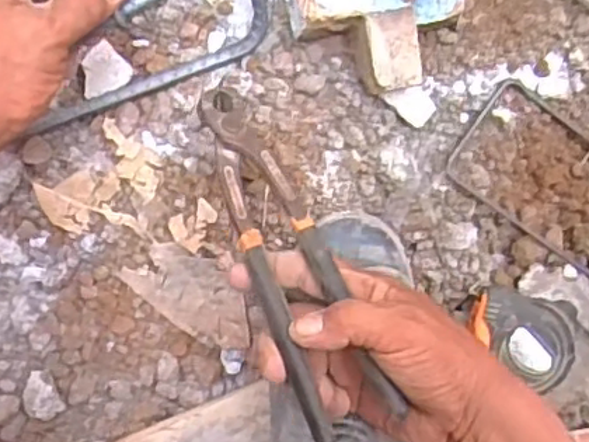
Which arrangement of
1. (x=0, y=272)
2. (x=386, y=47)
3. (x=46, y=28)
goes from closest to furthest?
1. (x=46, y=28)
2. (x=386, y=47)
3. (x=0, y=272)

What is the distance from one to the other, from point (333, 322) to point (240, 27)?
0.753 feet

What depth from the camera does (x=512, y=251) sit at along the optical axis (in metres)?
0.56

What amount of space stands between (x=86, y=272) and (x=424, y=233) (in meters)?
0.24

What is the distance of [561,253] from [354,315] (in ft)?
0.75

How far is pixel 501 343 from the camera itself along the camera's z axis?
1.745ft

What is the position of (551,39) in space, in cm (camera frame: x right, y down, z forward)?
(17.6, -12.3, 54.6)

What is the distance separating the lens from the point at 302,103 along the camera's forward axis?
0.55 m

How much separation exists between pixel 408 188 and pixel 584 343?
0.17 m

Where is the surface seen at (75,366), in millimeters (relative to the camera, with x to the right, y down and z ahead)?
(-160, 106, 570)

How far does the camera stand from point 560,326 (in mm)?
534

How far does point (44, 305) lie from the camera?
1.835ft

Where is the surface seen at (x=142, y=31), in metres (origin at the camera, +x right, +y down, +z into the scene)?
(-0.103, -0.128, 0.533)

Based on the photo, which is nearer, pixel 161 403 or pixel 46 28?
pixel 46 28

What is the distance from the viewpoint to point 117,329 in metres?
0.57

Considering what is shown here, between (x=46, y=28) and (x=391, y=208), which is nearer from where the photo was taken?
(x=46, y=28)

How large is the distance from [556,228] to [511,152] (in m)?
0.07

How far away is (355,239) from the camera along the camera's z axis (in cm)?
51.0

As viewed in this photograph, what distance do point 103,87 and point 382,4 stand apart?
0.19 m

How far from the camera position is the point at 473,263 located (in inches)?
22.18

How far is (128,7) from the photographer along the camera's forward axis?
0.42 meters

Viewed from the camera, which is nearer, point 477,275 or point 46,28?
point 46,28

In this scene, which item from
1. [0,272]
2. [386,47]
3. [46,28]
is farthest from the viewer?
[0,272]
